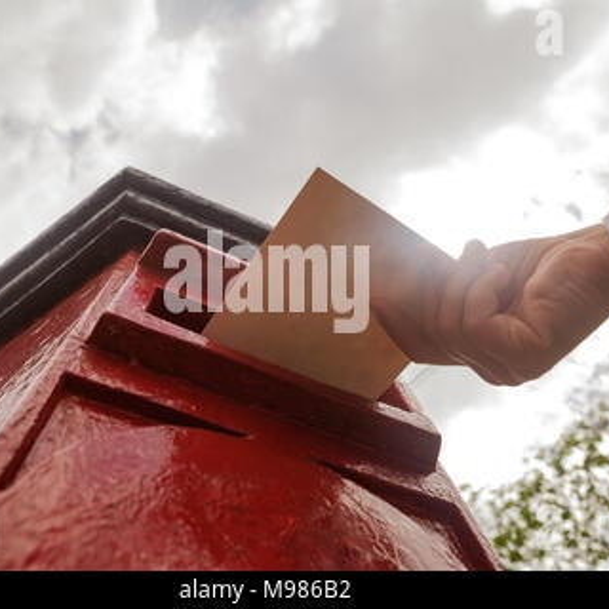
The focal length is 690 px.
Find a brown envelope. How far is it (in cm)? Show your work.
Pixel: (316, 330)
Edges: (290, 370), (377, 208)
Apparent span = sqrt((377 - 290)**2 + (370 - 208)**2) = 184 px
Physical span ~ 11.5 cm
Depth = focal length * physical span / apparent span = 690 * 11.5 / 184 = 43.1 cm
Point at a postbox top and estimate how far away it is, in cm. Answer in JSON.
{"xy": [59, 271], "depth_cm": 68.1}
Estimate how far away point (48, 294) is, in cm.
68.7
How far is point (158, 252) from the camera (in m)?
0.532
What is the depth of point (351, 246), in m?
0.407
